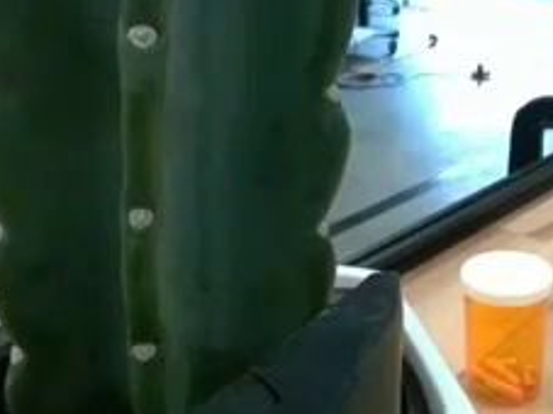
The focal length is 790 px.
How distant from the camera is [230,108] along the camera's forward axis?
0.479ft

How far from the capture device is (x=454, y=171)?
290.5 centimetres

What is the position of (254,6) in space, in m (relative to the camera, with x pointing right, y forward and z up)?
(-0.003, 0.141, 0.035)

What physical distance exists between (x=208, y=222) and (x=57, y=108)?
0.033 meters

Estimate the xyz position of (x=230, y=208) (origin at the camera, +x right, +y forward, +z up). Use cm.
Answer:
(-0.8, 15.4, 0.0)

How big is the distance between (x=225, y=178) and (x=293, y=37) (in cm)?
2.9

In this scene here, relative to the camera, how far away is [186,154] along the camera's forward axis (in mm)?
140

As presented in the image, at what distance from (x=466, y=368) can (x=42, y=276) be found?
29.3cm

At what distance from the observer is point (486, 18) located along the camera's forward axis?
4898mm

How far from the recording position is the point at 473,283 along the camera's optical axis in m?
0.367

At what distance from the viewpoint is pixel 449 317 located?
0.462 m

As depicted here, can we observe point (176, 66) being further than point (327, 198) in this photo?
No

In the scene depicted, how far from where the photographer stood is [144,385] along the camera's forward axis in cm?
15.9

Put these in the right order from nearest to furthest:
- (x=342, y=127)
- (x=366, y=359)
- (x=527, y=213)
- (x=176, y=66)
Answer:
(x=366, y=359) → (x=176, y=66) → (x=342, y=127) → (x=527, y=213)

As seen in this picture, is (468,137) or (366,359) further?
(468,137)

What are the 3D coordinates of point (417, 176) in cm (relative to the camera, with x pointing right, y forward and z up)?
(52.9, 291.1, 11.4)

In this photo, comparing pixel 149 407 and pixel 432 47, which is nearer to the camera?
pixel 149 407

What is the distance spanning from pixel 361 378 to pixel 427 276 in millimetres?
448

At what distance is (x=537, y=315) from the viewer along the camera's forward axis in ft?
1.194

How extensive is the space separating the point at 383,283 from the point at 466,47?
4.671m

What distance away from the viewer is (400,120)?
351.0cm

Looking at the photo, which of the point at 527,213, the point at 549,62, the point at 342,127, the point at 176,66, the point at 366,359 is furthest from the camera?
the point at 549,62
